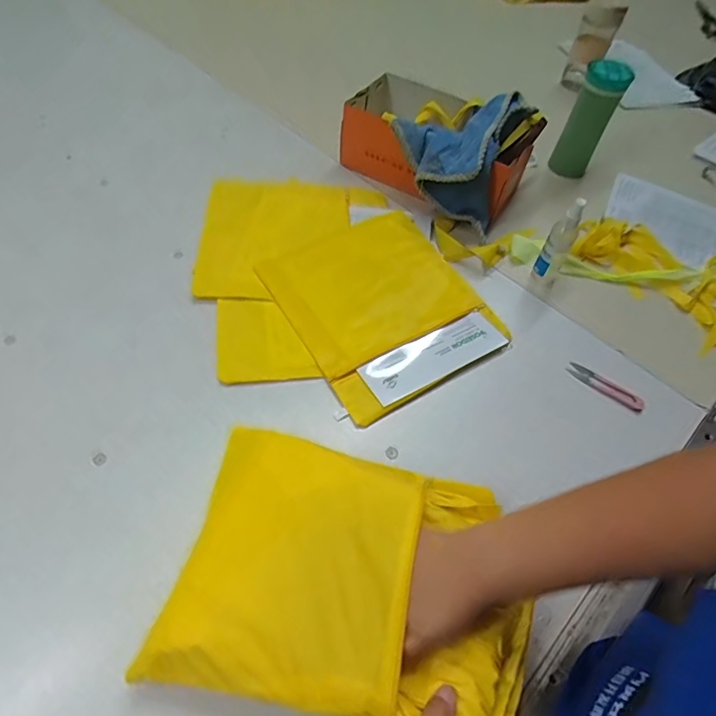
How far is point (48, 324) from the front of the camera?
2.123 ft

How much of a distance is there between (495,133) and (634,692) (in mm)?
732

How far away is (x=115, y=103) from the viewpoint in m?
0.976

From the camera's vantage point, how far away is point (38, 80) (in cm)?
100.8

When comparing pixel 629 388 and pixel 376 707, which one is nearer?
pixel 376 707

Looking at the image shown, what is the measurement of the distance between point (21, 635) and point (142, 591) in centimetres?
10.1

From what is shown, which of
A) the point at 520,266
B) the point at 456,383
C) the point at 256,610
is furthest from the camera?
the point at 520,266

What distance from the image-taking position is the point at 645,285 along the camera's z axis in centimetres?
80.3

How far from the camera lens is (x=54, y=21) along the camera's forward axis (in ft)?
3.556

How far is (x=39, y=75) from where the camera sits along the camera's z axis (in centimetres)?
101.9

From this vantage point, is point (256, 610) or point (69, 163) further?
point (69, 163)

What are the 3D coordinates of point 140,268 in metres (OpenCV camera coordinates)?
(-0.313, -0.129, 0.711)

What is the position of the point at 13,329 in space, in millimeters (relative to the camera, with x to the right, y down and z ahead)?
(-447, -36, 641)

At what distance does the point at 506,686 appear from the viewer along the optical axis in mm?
405

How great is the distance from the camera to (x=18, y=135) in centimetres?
89.3

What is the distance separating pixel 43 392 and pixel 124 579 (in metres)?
0.253

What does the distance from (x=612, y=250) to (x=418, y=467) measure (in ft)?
1.720

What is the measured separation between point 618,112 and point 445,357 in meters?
1.113

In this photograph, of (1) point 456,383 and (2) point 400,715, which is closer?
(2) point 400,715

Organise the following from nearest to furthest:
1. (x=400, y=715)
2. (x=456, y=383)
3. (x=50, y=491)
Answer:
1. (x=400, y=715)
2. (x=50, y=491)
3. (x=456, y=383)

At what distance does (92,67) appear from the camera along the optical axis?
41.11 inches

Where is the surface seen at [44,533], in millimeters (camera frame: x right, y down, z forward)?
(-311, 174, 490)

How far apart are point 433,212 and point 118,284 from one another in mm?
493
